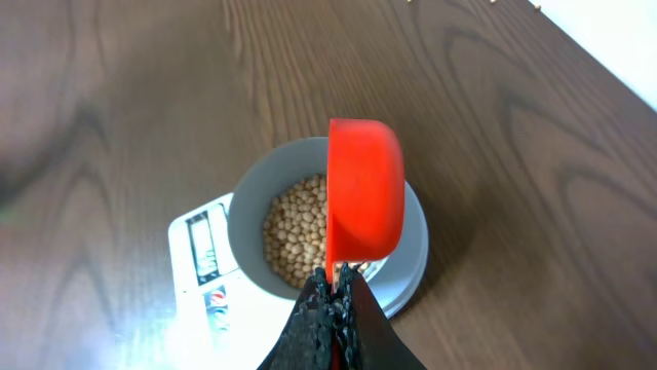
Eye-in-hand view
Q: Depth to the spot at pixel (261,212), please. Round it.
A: 27 centimeters
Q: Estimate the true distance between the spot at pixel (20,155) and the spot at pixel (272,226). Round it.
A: 39 centimeters
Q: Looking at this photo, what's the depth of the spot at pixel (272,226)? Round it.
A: 26 centimeters
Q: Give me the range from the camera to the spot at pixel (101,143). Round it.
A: 40 centimeters
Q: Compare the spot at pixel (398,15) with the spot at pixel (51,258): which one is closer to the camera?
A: the spot at pixel (51,258)
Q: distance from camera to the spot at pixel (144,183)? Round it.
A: 37 centimeters
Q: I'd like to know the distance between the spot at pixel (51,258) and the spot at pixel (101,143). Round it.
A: 14 centimeters
